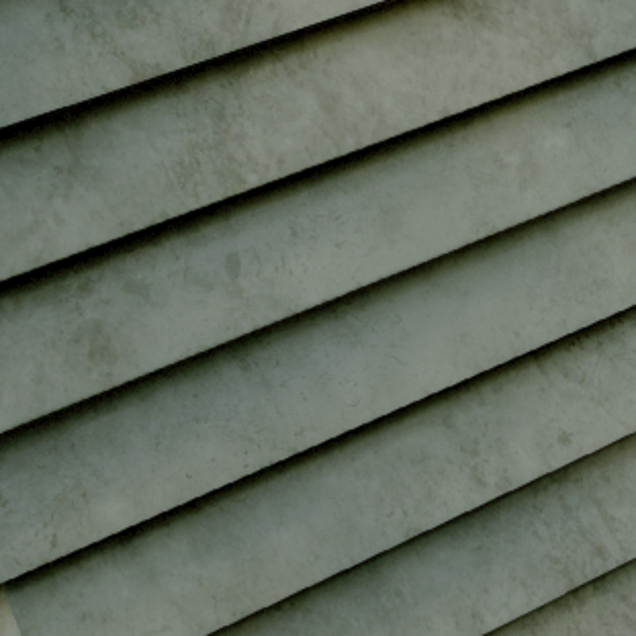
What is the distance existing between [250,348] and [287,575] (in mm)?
440

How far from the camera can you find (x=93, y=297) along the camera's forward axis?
119 centimetres

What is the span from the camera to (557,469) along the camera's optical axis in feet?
4.63

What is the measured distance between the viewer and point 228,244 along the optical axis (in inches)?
48.0

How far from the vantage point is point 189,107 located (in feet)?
3.83

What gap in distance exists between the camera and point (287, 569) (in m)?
1.33

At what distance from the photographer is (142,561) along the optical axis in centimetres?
129

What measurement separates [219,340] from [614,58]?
0.99m

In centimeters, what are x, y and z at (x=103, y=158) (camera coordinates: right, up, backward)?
(-39, 29, -116)

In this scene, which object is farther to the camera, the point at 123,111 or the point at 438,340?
the point at 438,340

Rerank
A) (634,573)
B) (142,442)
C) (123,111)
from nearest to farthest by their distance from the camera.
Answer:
(123,111), (142,442), (634,573)

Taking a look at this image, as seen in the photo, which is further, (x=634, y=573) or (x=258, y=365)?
(x=634, y=573)

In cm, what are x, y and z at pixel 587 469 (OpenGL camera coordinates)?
(56, -31, -142)

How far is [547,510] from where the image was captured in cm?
142

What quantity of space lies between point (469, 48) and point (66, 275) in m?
0.88

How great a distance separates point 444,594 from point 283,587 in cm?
33

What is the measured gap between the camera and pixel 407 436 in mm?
1340

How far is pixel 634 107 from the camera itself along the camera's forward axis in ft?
4.30

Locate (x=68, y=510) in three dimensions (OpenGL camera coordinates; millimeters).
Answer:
(-450, -336, -1241)

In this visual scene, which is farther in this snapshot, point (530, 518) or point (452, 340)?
point (530, 518)

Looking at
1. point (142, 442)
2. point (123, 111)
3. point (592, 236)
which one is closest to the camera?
point (123, 111)

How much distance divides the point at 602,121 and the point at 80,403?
1.16m

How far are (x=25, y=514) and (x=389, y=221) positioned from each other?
850mm
